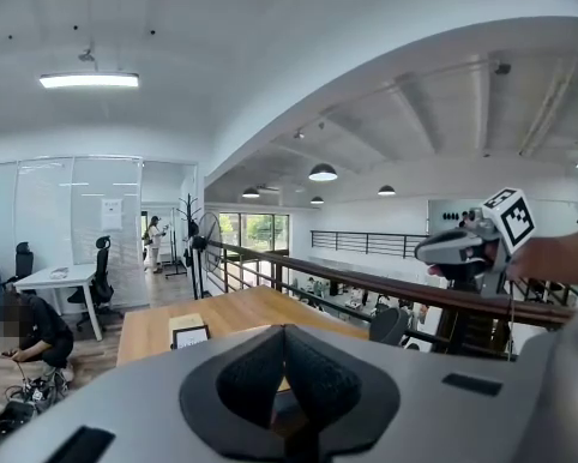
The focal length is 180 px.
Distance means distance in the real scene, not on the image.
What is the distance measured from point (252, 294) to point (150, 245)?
459.8cm

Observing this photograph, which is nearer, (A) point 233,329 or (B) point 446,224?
(A) point 233,329

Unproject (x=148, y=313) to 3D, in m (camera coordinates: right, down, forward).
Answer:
(-0.817, 0.469, 0.822)

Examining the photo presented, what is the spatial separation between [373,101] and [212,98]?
309.0 cm

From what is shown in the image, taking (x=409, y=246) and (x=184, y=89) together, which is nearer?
(x=184, y=89)

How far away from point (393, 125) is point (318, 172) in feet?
8.605

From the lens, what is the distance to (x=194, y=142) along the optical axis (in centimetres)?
282.5

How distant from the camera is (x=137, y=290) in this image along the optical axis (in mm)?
2284

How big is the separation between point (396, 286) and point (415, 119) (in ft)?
15.001

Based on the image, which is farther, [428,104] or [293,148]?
[293,148]

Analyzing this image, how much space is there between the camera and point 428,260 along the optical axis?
23.2 cm

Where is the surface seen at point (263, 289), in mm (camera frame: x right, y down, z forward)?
(-197, 445, 1327)

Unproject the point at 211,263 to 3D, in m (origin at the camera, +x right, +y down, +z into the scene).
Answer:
(-0.971, 0.394, 2.135)

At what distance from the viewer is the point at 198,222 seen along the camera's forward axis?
2711mm

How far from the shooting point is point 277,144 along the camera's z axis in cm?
476.3

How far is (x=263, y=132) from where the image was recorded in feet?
5.382

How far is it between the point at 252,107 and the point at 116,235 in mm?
2608

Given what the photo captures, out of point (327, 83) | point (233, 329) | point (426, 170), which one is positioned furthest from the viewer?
point (426, 170)

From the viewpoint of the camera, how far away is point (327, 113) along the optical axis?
11.620ft

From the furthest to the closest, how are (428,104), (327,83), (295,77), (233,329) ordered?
1. (428,104)
2. (295,77)
3. (327,83)
4. (233,329)

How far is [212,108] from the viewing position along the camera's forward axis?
2.917m

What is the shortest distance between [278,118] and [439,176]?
21.078 ft

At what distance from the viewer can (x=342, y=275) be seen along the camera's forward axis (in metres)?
1.026
